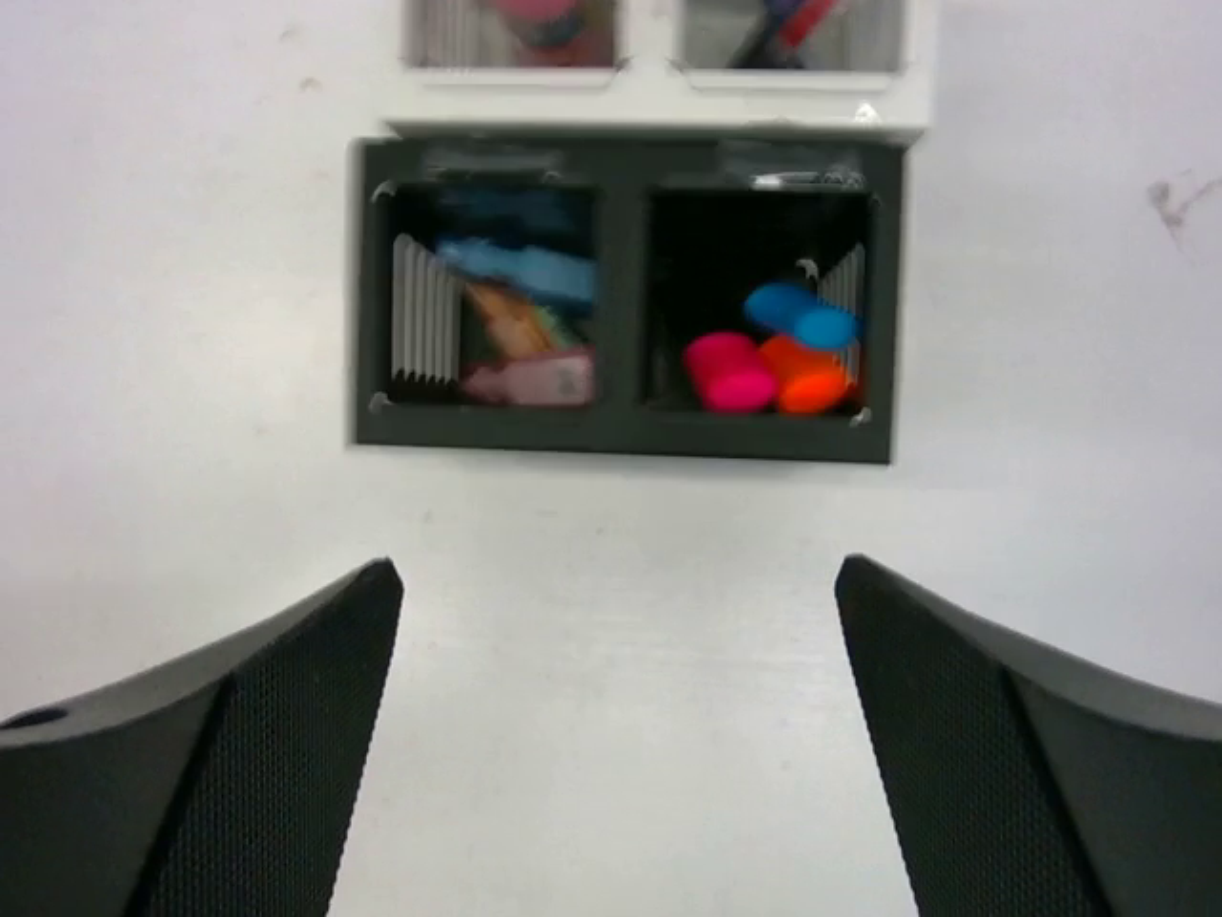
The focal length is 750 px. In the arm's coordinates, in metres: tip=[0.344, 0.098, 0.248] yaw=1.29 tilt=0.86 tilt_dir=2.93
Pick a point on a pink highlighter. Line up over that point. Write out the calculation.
Pink highlighter: pixel (732, 377)
Spot straight below the gripper: (663, 497)
Error right in the image ≈ 0.028 m
Error up in the image ≈ 0.050 m
Image right, in the arm's axes = (cos(yaw), sin(yaw)) = (cos(1.29), sin(1.29)) = (0.277, 0.961)
Image up, in the arm's axes = (-sin(yaw), cos(yaw)) = (-0.961, 0.277)
Move = error right × image right + error up × image up = 0.028 × (0.277, 0.961) + 0.050 × (-0.961, 0.277) = (-0.040, 0.041) m
Goal = tip + move = (0.344, 0.098) + (-0.040, 0.041) = (0.304, 0.139) m
Length of the move = √((-0.040)² + 0.041²) = 0.057 m
Already lined up (within 0.02 m)? 0.057 ≥ 0.02, so no
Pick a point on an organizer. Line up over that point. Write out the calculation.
Organizer: pixel (642, 253)
Spot straight below the gripper: (663, 497)
Error right in the image ≈ -0.002 m
Error up in the image ≈ 0.091 m
Image right, in the arm's axes = (cos(yaw), sin(yaw)) = (cos(1.29), sin(1.29)) = (0.277, 0.961)
Image up, in the arm's axes = (-sin(yaw), cos(yaw)) = (-0.961, 0.277)
Move = error right × image right + error up × image up = -0.002 × (0.277, 0.961) + 0.091 × (-0.961, 0.277) = (-0.088, 0.023) m
Goal = tip + move = (0.344, 0.098) + (-0.088, 0.023) = (0.256, 0.121) m
Length of the move = √((-0.088)² + 0.023²) = 0.091 m
Already lined up (within 0.02 m)? 0.091 ≥ 0.02, so no
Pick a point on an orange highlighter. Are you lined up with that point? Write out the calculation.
Orange highlighter: pixel (812, 377)
Spot straight below the gripper: (663, 497)
Error right in the image ≈ 0.058 m
Error up in the image ≈ 0.050 m
Image right, in the arm's axes = (cos(yaw), sin(yaw)) = (cos(1.29), sin(1.29)) = (0.277, 0.961)
Image up, in the arm's axes = (-sin(yaw), cos(yaw)) = (-0.961, 0.277)
Move = error right × image right + error up × image up = 0.058 × (0.277, 0.961) + 0.050 × (-0.961, 0.277) = (-0.032, 0.070) m
Goal = tip + move = (0.344, 0.098) + (-0.032, 0.070) = (0.312, 0.168) m
Length of the move = √((-0.032)² + 0.070²) = 0.077 m
Lined up (within 0.02 m)? 0.077 ≥ 0.02, so no
